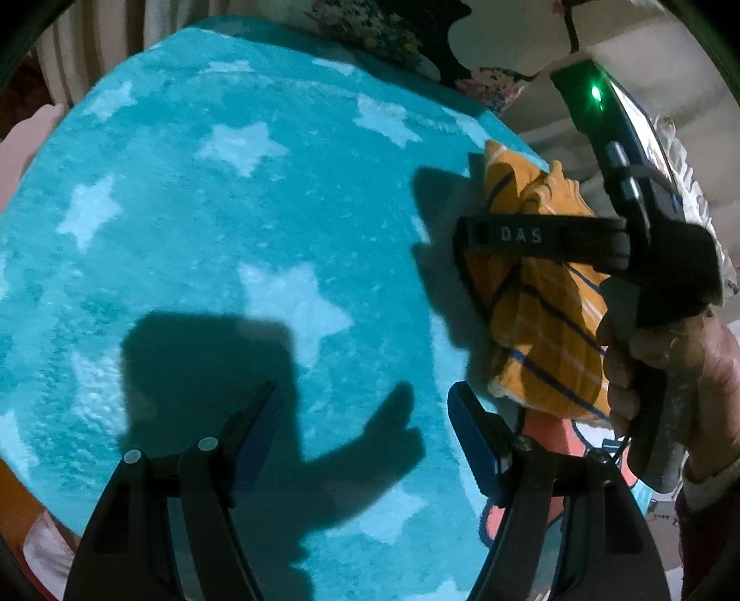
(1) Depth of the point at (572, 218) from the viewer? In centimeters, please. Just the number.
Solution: 8.9
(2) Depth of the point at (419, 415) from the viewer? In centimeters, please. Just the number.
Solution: 14.6
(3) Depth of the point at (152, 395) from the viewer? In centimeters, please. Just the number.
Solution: 10.3
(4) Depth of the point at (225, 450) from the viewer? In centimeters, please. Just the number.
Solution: 6.8
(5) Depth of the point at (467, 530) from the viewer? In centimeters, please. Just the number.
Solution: 13.7
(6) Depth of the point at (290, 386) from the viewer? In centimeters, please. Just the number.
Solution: 12.8
